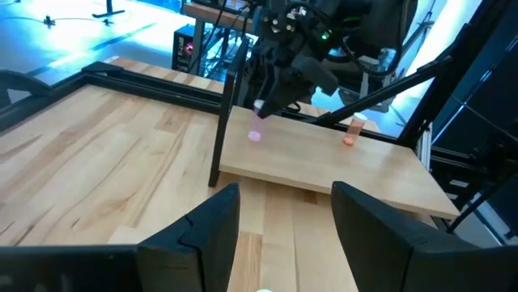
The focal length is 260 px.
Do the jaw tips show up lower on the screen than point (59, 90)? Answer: Yes.
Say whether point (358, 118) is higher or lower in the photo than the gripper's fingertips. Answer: Higher.
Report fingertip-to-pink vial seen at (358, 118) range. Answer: About 16.7 inches.
